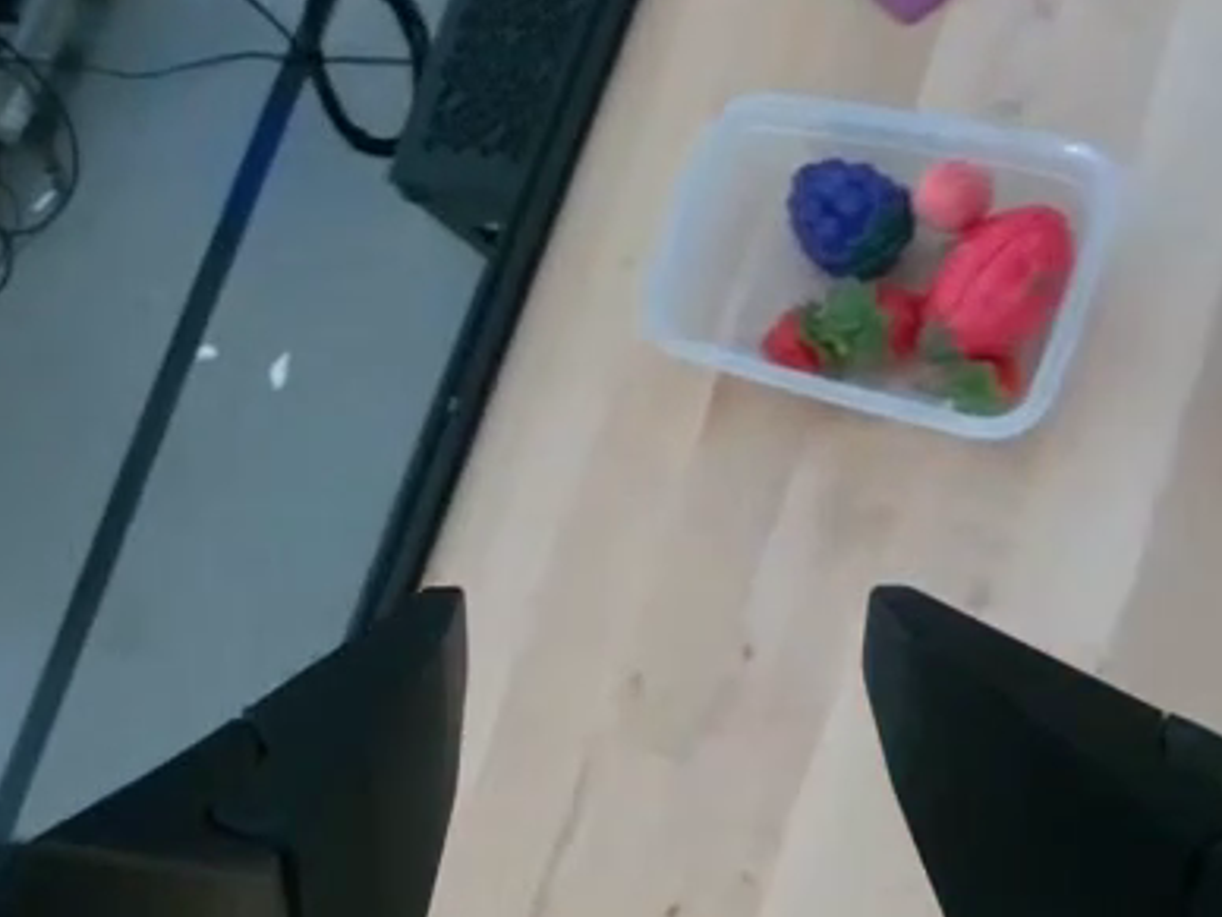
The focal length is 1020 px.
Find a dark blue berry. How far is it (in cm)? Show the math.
Location: (836, 209)
Edges: (788, 219), (914, 219)
Size in the image = 914 − 788 = 126 px
Physical size ≈ 5.1 cm
Depth = focal length × physical size / size in the image = 1020 × 5.1 / 126 = 41.3 cm
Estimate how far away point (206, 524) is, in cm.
171.1
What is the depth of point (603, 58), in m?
0.530
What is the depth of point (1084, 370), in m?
0.413
